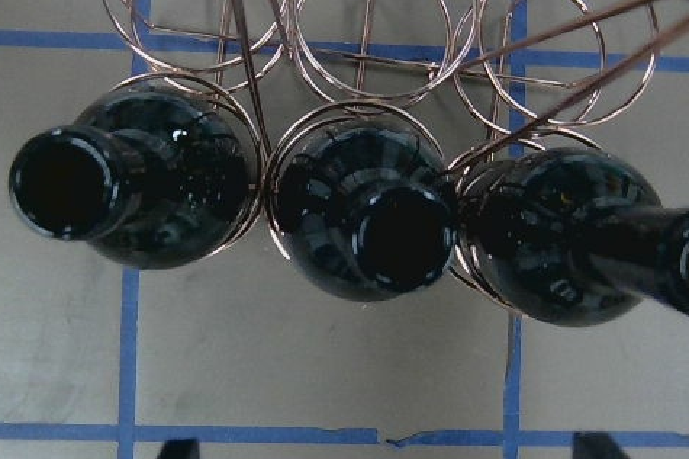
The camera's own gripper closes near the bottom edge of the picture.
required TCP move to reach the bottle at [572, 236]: Right 72 mm; up 42 mm; forward 80 mm
